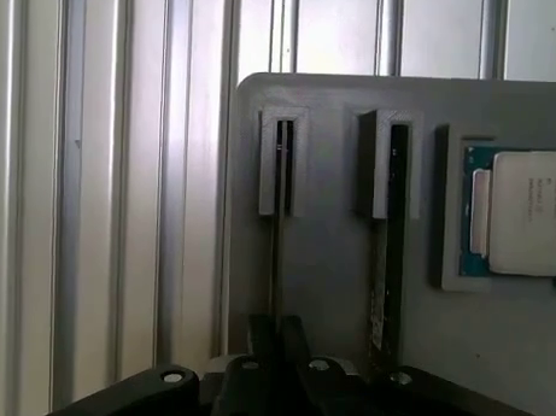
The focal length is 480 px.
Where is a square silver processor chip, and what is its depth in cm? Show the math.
Position in the image: (545, 193)
Edge pixels: (543, 276), (547, 153)
Size in pixels = √((547 - 543)² + (276 - 153)²) = 123 px
True size ≈ 4.2 cm
Distance = focal length · true size / size in pixels = 480 · 4.2 / 123 = 16.4 cm
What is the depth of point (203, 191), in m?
0.181
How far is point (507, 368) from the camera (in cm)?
17.4
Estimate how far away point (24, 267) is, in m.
0.182
